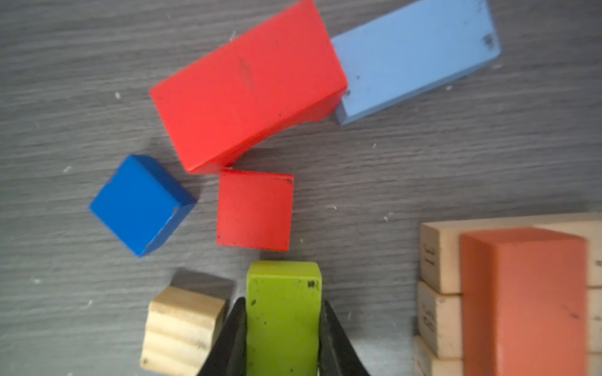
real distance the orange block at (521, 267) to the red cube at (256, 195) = 9 centimetres.
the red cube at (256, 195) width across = 3 centimetres.
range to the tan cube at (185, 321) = 9 centimetres.
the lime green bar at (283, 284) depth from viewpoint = 8 centimetres.
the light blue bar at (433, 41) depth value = 8 centimetres.
